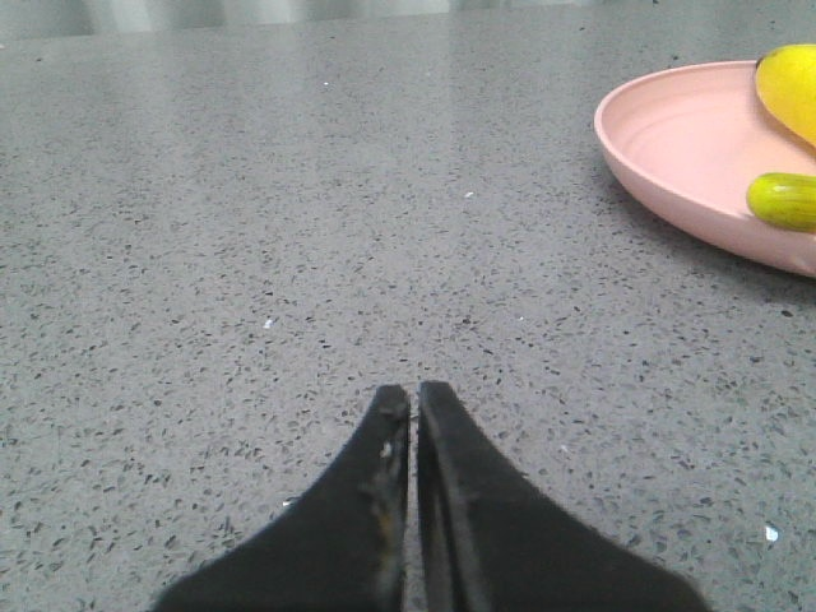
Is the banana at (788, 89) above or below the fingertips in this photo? above
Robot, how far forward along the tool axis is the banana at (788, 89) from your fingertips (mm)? 221mm
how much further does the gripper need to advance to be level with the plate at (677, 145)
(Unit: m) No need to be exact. 0.22m
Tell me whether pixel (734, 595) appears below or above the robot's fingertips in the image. below
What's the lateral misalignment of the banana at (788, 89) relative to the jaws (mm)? right: 188mm
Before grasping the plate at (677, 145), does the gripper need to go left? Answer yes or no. no
